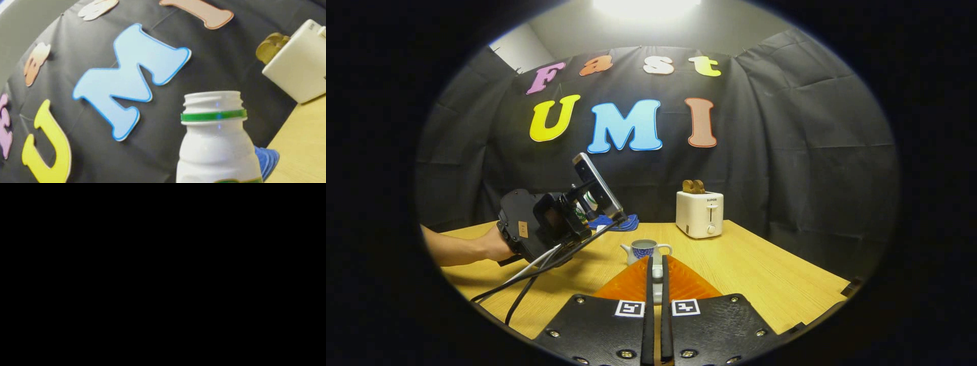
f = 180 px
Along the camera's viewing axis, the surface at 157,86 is 0.584 m out.
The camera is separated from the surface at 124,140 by 0.550 m.
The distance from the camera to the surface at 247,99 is 0.520 m.
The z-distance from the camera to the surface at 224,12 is 0.650 m.
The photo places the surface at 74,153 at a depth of 0.581 m.
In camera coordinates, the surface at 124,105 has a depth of 0.587 m.
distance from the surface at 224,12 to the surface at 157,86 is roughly 0.437 m
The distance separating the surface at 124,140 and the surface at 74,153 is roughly 0.225 m.
